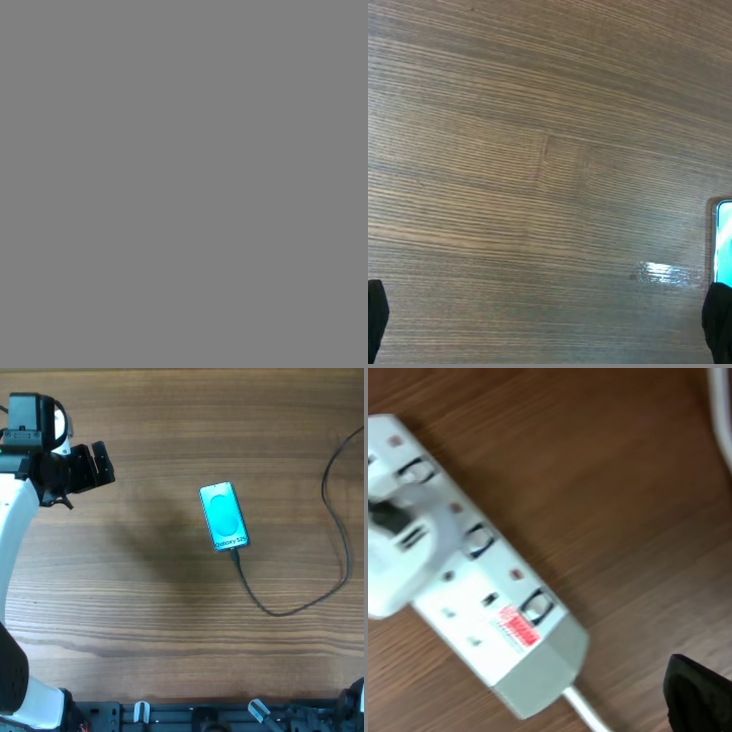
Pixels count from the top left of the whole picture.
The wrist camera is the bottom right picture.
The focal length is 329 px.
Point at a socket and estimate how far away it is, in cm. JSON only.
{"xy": [489, 591], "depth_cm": 19.4}
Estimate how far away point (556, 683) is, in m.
0.198
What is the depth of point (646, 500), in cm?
22.7
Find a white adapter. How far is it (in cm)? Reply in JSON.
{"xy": [377, 566], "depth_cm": 15.7}
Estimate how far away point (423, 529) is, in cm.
16.0
